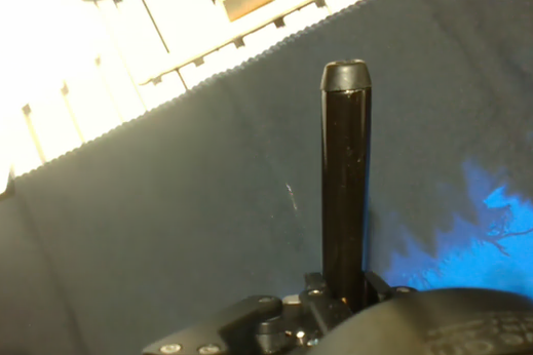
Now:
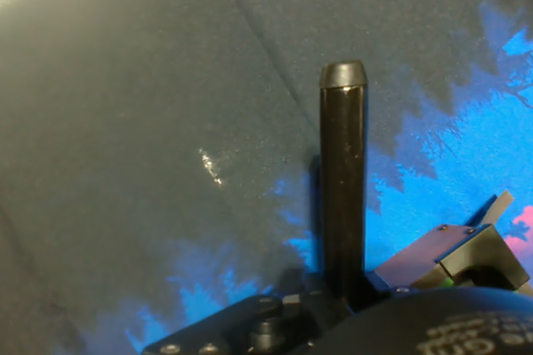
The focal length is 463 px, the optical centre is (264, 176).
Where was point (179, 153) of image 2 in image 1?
[206, 273]
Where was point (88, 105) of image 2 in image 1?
[141, 230]
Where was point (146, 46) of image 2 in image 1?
[188, 186]
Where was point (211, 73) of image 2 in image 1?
[235, 210]
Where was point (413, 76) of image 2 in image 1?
[402, 221]
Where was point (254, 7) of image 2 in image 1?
[273, 159]
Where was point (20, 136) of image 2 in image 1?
[88, 252]
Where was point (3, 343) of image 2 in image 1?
out of view
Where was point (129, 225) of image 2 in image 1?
[163, 329]
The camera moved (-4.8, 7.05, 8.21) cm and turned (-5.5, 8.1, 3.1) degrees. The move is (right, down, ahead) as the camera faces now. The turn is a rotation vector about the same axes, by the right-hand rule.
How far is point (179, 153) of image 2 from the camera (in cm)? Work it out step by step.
Same point in image 1: (206, 273)
Lens distortion: small
With the camera's turn undone = (206, 273) rotated by (5.5, -8.1, -3.1) degrees = (144, 234)
Disparity in y = 234 - 153 = 81 px
Pixels from centre = 234 - 176 = 58 px
Depth = (focal length * move down - pixels from centre * move ahead) / disparity = (463 * 7.05 - 58 * 8.21) / 81 = (3264.15 - 476.18) / 81 = 2787.97 / 81 = 34.4 cm
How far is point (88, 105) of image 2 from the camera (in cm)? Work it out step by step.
Same point in image 1: (141, 230)
Lens distortion: small
With the camera's turn undone = (141, 230) rotated by (5.5, -8.1, -3.1) degrees = (71, 195)
Disparity in y = 195 - 105 = 90 px
Pixels from centre = 195 - 176 = 19 px
Depth = (focal length * move down - pixels from centre * move ahead) / disparity = (463 * 7.05 - 19 * 8.21) / 90 = (3264.15 - 155.99) / 90 = 3108.16 / 90 = 34.5 cm
